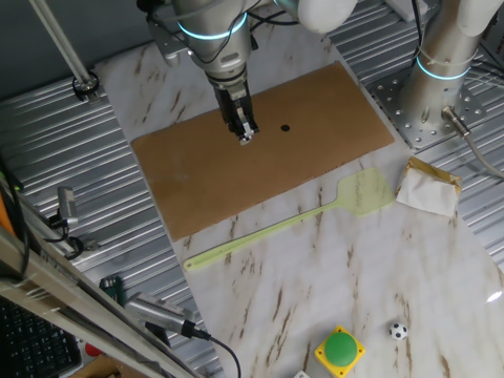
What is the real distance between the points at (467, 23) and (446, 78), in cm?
16.4
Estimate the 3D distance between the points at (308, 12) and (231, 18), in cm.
12.0
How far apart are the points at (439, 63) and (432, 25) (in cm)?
8.5
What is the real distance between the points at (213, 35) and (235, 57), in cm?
5.9
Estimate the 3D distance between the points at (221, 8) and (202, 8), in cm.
2.5
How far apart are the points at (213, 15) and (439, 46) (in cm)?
53.9
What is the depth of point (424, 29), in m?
1.039
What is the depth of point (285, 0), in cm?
64.3
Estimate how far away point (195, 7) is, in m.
0.639
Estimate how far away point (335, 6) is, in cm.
63.2
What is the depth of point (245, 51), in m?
0.745
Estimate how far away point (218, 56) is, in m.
0.719
